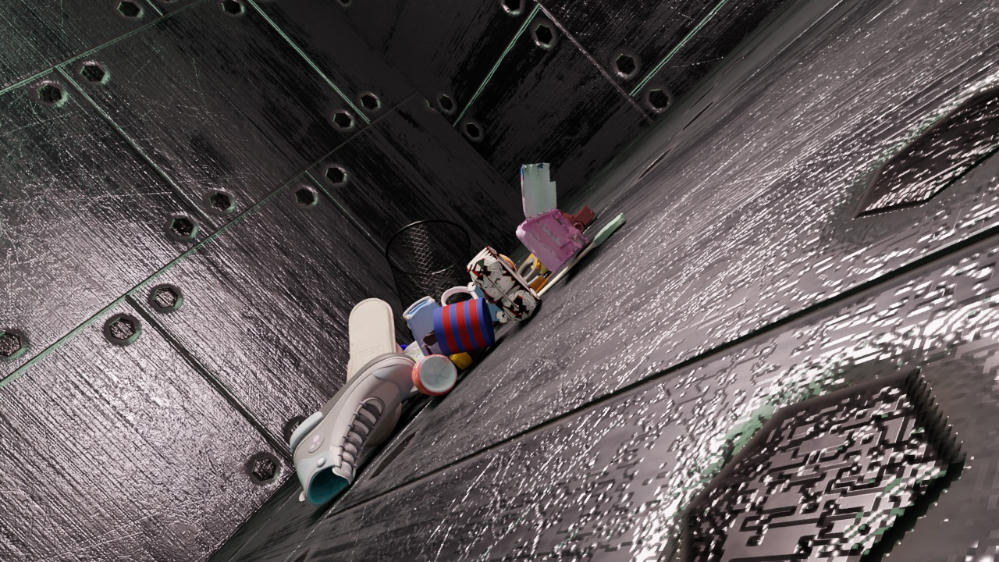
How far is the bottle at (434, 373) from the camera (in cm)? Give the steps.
Edge pixels: (411, 375), (457, 375)
Real size across the line of sight ≈ 7.1 cm
Size in pixels = 457 - 411 = 46 px
Focal length ≈ 720 px
Distance from the camera = focal length * real size / size in pixels = 720 * 7.1 / 46 = 111.1 cm
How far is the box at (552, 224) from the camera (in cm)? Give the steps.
Edge pixels: (520, 169), (569, 261)
Real size across the line of sight ≈ 16.0 cm
Size in pixels = sqrt((569 - 520)^2 + (261 - 169)^2) = 104 px
Distance from the camera = focal length * real size / size in pixels = 720 * 16.0 / 104 = 110.8 cm
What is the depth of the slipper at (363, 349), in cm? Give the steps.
Edge pixels: (375, 298), (372, 445)
Real size across the line of sight ≈ 26.2 cm
Size in pixels = sqrt((375 - 372)^2 + (445 - 298)^2) = 147 px
Distance from the camera = focal length * real size / size in pixels = 720 * 26.2 / 147 = 128.3 cm
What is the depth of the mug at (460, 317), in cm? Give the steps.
Edge pixels: (464, 287), (464, 352)
Real size across the line of sight ≈ 9.9 cm
Size in pixels = 352 - 287 = 65 px
Distance from the camera = focal length * real size / size in pixels = 720 * 9.9 / 65 = 109.7 cm
